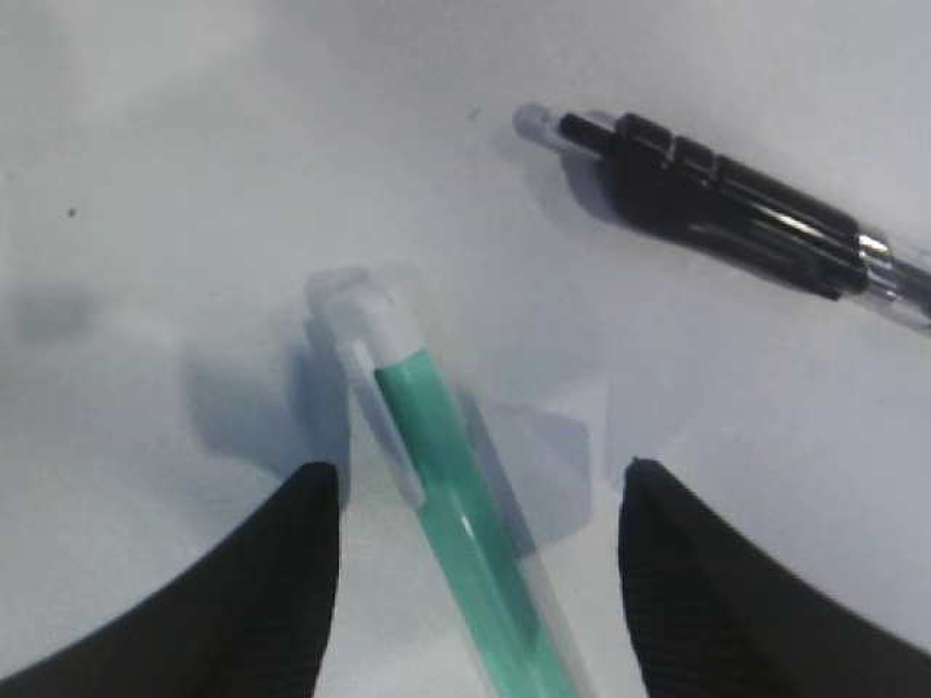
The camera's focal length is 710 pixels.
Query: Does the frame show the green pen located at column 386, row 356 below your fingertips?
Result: no
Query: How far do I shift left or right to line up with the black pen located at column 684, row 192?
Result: 3.2 centimeters right
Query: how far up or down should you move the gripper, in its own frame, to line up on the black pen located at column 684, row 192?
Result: 5.2 centimeters up
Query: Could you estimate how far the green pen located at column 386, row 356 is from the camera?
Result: 11.4 centimeters
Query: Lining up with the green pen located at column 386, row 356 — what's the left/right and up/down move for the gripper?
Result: 1.5 centimeters left and 2.7 centimeters up
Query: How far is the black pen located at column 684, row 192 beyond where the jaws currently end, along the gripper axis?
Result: 1.4 centimeters
